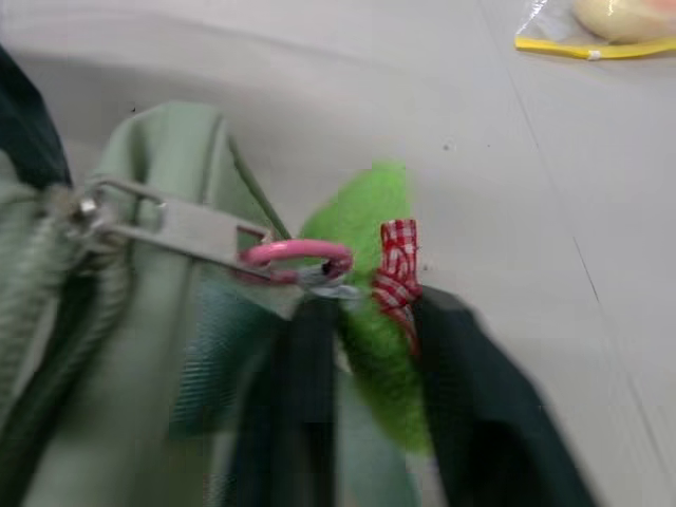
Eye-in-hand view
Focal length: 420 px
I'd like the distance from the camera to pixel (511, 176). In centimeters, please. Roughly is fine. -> 29 cm.
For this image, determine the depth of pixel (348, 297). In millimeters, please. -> 91 mm.
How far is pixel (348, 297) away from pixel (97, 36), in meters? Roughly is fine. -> 0.29 m.
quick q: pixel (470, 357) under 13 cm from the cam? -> Yep.
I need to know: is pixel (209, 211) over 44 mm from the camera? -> Yep.
